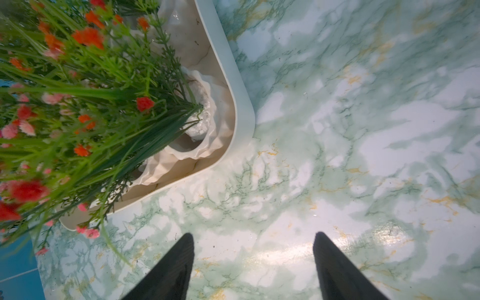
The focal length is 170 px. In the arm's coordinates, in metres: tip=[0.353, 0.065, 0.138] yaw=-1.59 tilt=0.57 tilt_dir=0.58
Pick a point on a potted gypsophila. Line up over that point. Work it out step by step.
Potted gypsophila: pixel (97, 102)
Spot straight below the gripper: (283, 188)
Offset right in the image ≈ -0.096 m
Offset up in the image ≈ 0.076 m
Image right, in the arm's axes = (cos(yaw), sin(yaw)) = (cos(-1.59), sin(-1.59)) = (-0.019, -1.000)
Image up, in the arm's axes = (-sin(yaw), cos(yaw)) = (1.000, -0.019)
Move = offset right × image right + offset up × image up = -0.096 × (-0.019, -1.000) + 0.076 × (1.000, -0.019) = (0.078, 0.095) m
Goal = tip + move = (0.353, 0.065) + (0.078, 0.095) = (0.431, 0.160) m
Length of the move = √(0.078² + 0.095²) = 0.123 m
Lined up before moving (within 0.02 m)? 0.123 ≥ 0.02, so no
